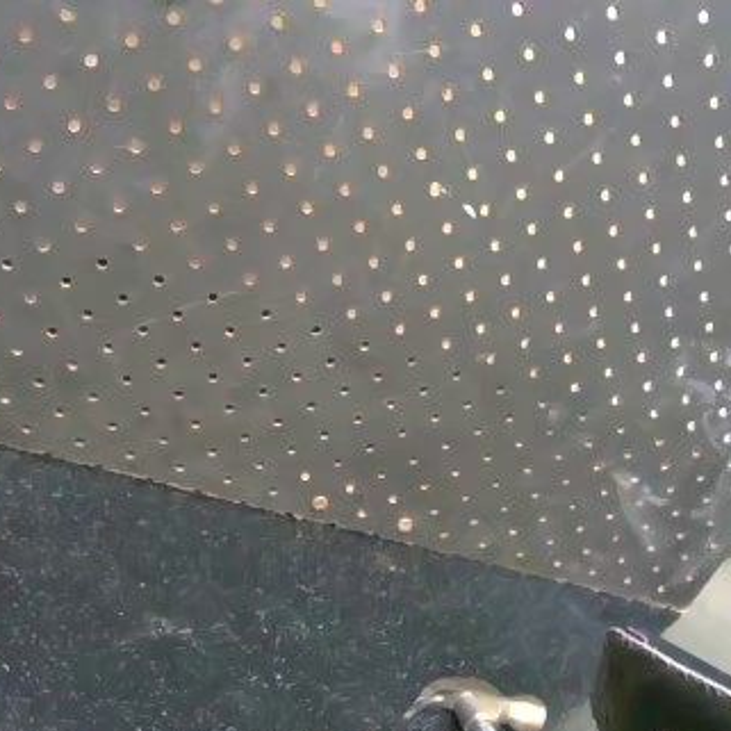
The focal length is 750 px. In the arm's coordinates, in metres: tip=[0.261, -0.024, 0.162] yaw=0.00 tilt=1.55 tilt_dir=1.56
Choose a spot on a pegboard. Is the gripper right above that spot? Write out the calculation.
Pegboard: pixel (449, 274)
Where the gripper would land: below the image
Gap right in the image ≈ 0.092 m
Gap up in the image ≈ 0.259 m
Image right, in the arm's axes = (cos(yaw), sin(yaw)) = (cos(0.00), sin(0.00)) = (1.000, 0.000)
Image up, in the arm's axes = (-sin(yaw), cos(yaw)) = (0.000, 1.000)
Move = gap right × image right + gap up × image up = 0.092 × (1.000, 0.000) + 0.259 × (0.000, 1.000) = (0.092, 0.259) m
New position = tip + move = (0.261, -0.024) + (0.092, 0.259) = (0.353, 0.235) m
Distance to move = √(0.092² + 0.259²) = 0.275 m
Lined up (within 0.02 m)? 0.275 ≥ 0.02, so no
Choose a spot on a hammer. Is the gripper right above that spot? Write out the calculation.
Hammer: pixel (483, 709)
Where the gripper would land: below the image
Gap right in the image ≈ 0.152 m
Gap up in the image ≈ 0.139 m
Image right, in the arm's axes = (cos(yaw), sin(yaw)) = (cos(0.00), sin(0.00)) = (1.000, 0.000)
Image up, in the arm's axes = (-sin(yaw), cos(yaw)) = (0.000, 1.000)
Move = gap right × image right + gap up × image up = 0.152 × (1.000, 0.000) + 0.139 × (0.000, 1.000) = (0.152, 0.139) m
New position = tip + move = (0.261, -0.024) + (0.152, 0.139) = (0.413, 0.115) m
Distance to move = √(0.152² + 0.139²) = 0.206 m
Lined up (within 0.02 m)? 0.206 ≥ 0.02, so no
